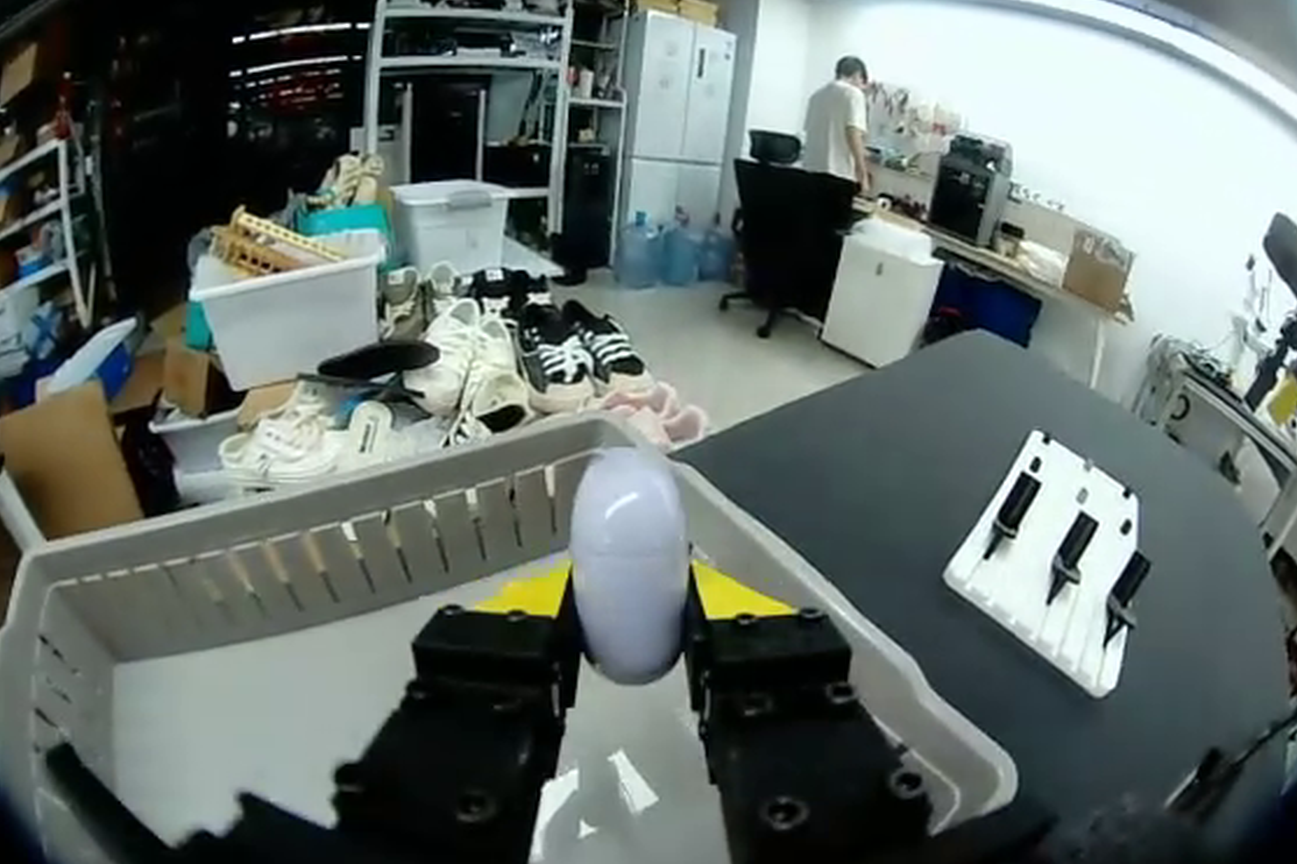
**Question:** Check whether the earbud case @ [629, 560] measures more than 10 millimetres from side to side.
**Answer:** Yes.

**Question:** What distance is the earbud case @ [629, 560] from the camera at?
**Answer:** About 0.094 metres.

